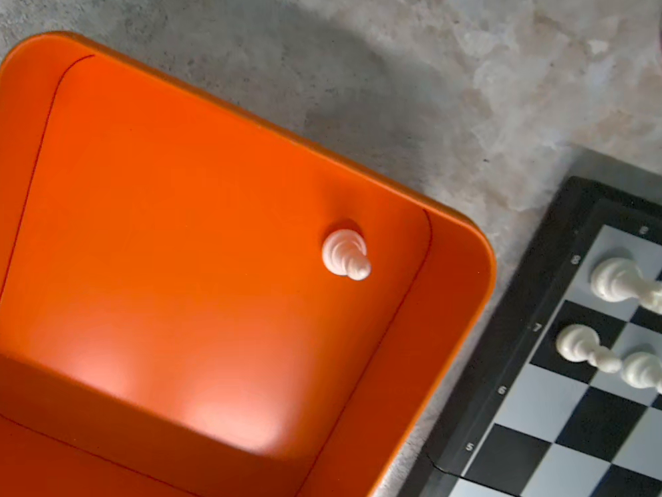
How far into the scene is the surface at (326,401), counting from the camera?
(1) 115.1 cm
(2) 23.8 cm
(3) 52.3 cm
(2) 23.8 cm
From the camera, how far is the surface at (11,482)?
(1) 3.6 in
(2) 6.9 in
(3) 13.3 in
(2) 6.9 in
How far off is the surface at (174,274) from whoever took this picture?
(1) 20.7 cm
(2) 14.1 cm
(1) 20.7 cm
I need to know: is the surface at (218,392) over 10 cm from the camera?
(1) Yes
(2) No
(1) Yes
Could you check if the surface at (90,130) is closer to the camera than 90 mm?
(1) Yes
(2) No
(2) No
